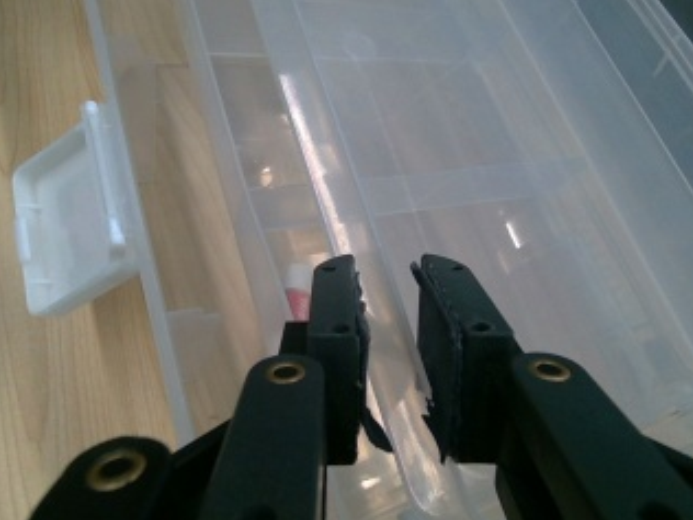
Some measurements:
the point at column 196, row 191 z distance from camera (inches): 11.3
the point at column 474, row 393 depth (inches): 3.1
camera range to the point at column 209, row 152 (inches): 11.9
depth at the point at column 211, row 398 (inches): 9.4
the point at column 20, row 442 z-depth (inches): 8.0
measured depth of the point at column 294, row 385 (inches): 2.7
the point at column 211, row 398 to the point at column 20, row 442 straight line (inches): 3.2
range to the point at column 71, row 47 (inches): 12.0
